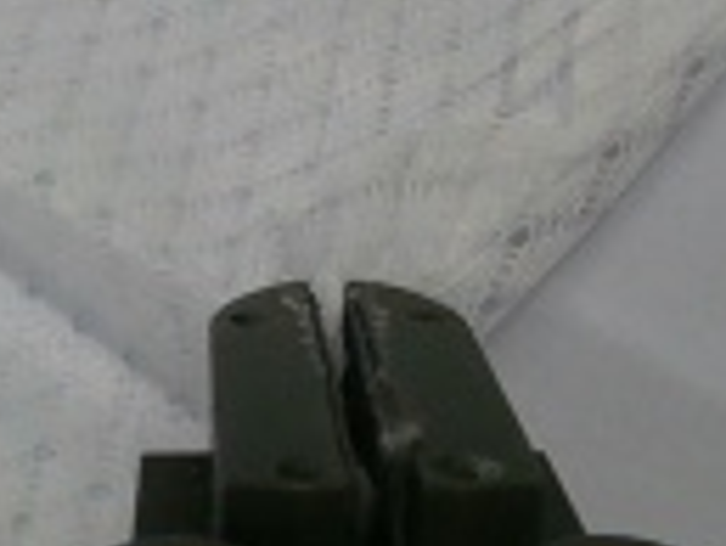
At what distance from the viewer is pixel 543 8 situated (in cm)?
14.0

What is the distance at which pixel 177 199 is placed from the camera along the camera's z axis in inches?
4.69

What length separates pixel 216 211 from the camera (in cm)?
11.8

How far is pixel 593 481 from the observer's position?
4.44 inches

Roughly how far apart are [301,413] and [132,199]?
0.141 ft

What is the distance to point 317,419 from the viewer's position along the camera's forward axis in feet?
0.27

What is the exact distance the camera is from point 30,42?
0.14 metres

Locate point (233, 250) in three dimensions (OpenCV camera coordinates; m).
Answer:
(-0.012, -0.002, 0.113)

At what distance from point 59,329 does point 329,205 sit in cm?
2.8

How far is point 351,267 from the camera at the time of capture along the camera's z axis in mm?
111

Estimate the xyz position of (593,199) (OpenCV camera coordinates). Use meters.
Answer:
(0.023, -0.007, 0.126)

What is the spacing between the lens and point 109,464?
0.10m

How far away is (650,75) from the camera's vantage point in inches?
5.20

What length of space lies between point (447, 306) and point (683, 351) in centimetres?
2.8

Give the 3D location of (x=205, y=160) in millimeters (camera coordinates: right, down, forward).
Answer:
(-16, -11, 123)
